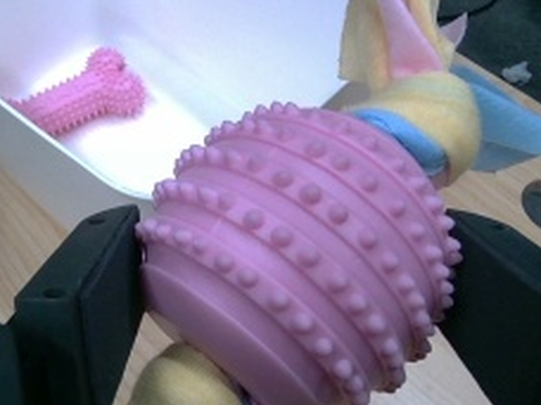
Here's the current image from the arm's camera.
What depth would a depth sensor at the camera report for the surface at 209,349?

Approx. 7.8 cm

How far is the surface at 281,193 to the surface at 209,349?

Approx. 2.6 cm

Tell me whether the surface at 72,195 is closer to the camera than the surface at 357,273. (yes/no)

No

Camera-to-surface at 193,332 range?

Approx. 7.9 cm

Could you estimate how far the surface at 32,316 is from the camera?

Approx. 6.5 cm

